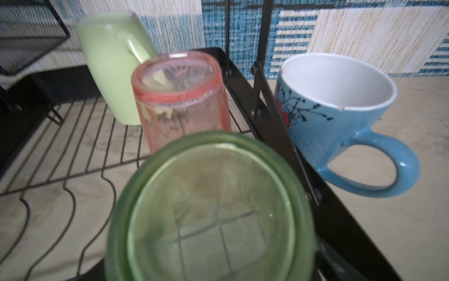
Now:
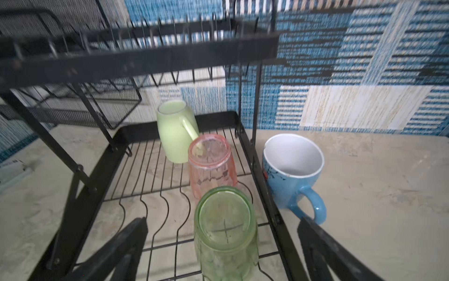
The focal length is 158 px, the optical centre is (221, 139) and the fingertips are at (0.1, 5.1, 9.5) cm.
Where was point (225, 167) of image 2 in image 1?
[212, 104]
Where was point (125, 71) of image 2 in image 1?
out of view
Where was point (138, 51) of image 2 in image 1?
out of view
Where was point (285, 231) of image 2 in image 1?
[343, 215]
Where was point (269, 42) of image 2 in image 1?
out of view
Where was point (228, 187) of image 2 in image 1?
[220, 135]
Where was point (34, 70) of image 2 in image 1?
out of view
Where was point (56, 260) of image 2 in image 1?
out of view
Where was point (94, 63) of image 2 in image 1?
out of view
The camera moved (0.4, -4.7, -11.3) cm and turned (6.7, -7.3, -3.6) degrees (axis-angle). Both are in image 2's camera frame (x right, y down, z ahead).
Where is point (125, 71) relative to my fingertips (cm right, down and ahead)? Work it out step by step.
In image 1: out of view, so can't triangulate
Depth ≈ 12.0 cm
Right of the camera ≈ -7.4 cm
Down from the camera ≈ -4.8 cm
Offset = (right, down, depth) - fingertips = (-7.4, -4.8, 12.0) - (0.1, 5.1, 9.5) = (-7.5, -9.9, 2.5) cm
Would the fingertips close on that exact spot? no
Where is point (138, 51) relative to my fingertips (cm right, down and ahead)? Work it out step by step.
In image 1: out of view, so can't triangulate
Depth ≈ 11.5 cm
Right of the camera ≈ -6.1 cm
Down from the camera ≈ -5.9 cm
Offset = (right, down, depth) - fingertips = (-6.1, -5.9, 11.5) - (0.1, 5.1, 9.5) = (-6.2, -11.0, 2.0) cm
Would the fingertips close on that exact spot? no
